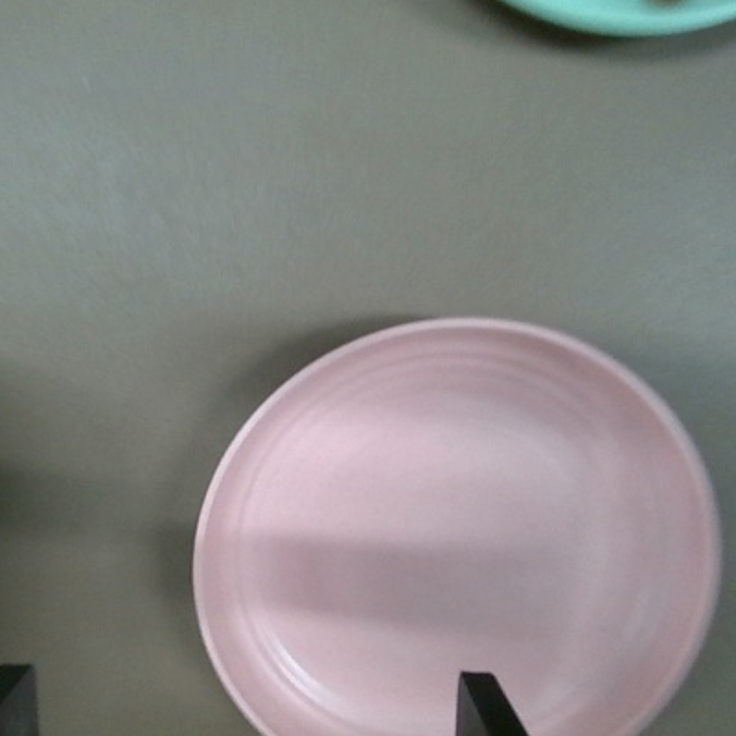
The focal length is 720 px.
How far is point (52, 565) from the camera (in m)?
0.299
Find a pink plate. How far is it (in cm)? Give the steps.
Pixel: (460, 495)
Edges: (205, 634), (705, 478)
Span in pixels = sqrt((705 - 205)**2 + (634 - 478)**2) = 524 px
True span ~ 20.9 cm
Distance = focal length * true span / span in pixels = 720 * 20.9 / 524 = 28.7 cm
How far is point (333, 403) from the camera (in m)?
0.279
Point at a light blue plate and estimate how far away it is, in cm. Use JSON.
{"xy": [665, 19], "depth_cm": 23.6}
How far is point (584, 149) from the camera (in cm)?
26.1
